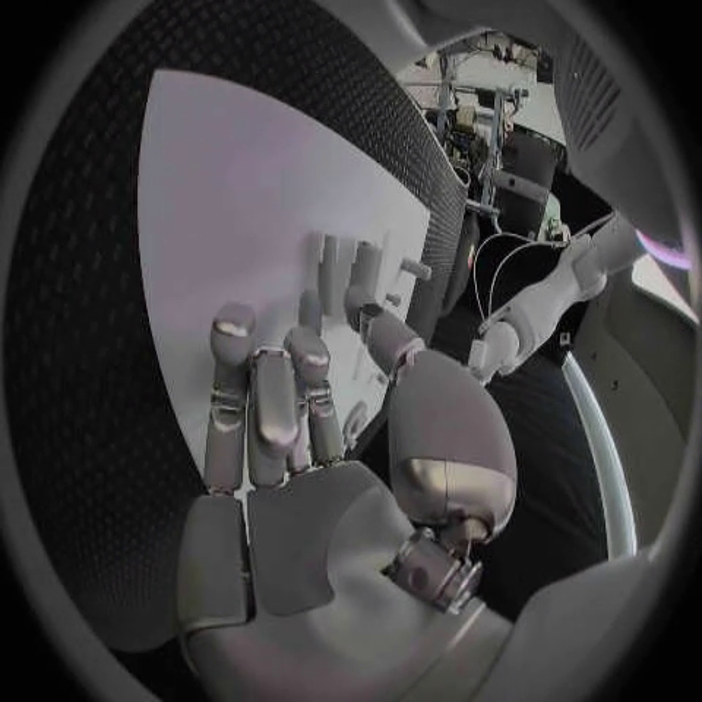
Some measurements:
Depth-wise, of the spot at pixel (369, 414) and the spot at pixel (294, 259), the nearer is the spot at pixel (294, 259).
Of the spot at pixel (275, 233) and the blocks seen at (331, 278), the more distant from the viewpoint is the blocks seen at (331, 278).
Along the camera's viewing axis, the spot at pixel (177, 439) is 10 centimeters out.
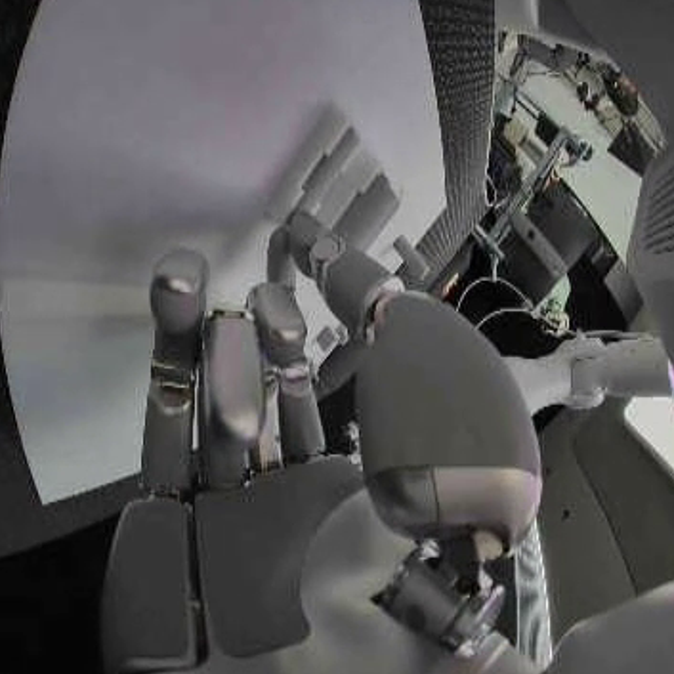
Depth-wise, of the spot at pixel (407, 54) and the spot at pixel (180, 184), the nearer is the spot at pixel (180, 184).
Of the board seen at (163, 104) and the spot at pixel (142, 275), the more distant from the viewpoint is the spot at pixel (142, 275).
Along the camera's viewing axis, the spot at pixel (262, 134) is 9 centimeters out.
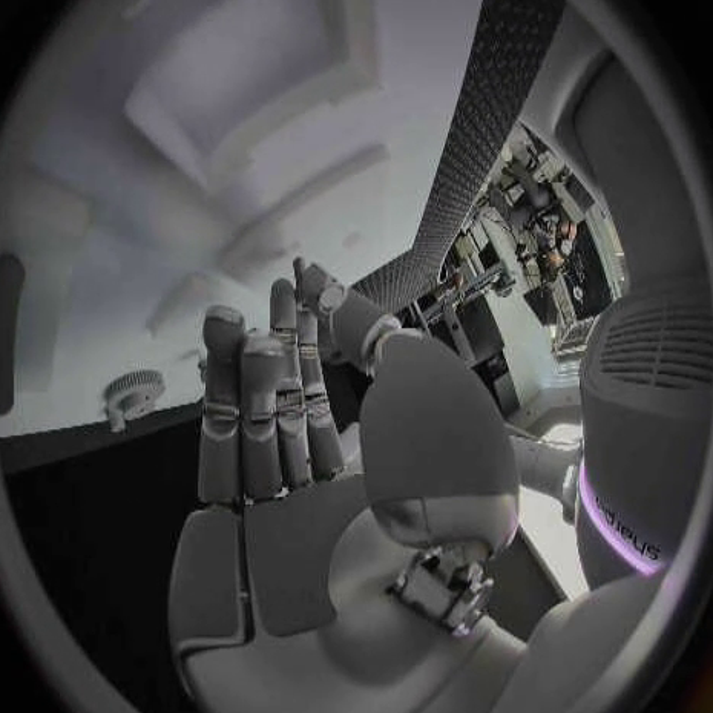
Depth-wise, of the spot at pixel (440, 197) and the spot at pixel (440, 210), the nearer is the spot at pixel (440, 197).
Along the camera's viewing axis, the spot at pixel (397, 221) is 17 centimeters out.
